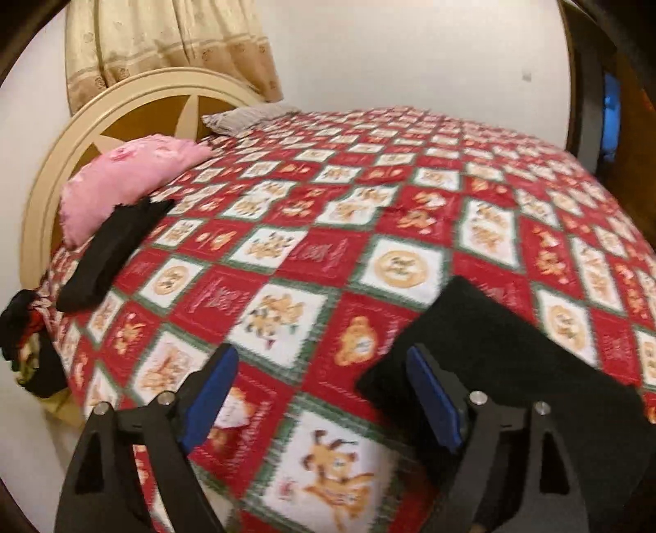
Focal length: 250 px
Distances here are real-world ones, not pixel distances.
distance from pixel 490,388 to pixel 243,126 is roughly 142 centimetres
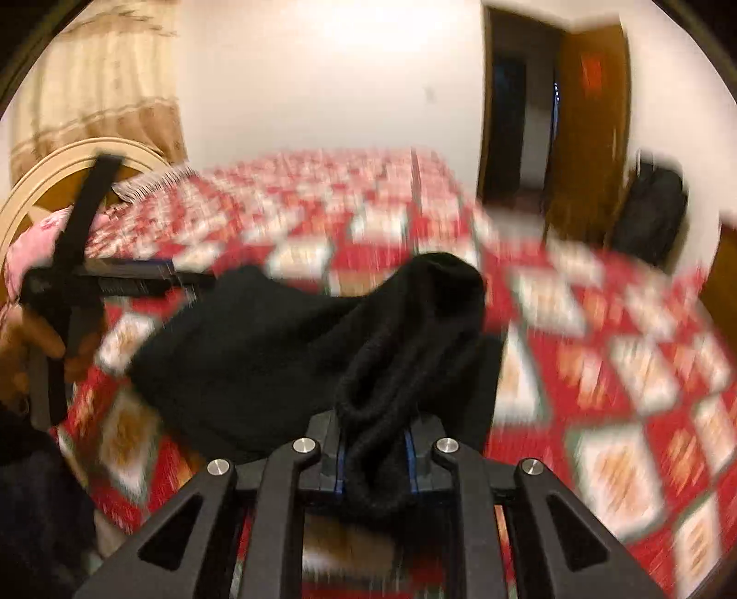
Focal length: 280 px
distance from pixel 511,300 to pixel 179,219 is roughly 71 centimetres
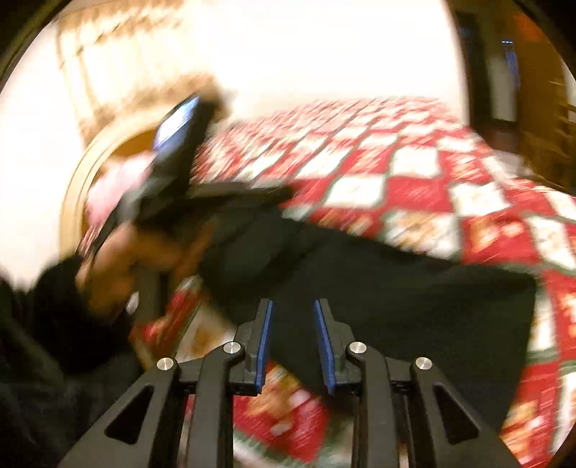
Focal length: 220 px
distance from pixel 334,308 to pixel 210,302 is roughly 15 centimetres
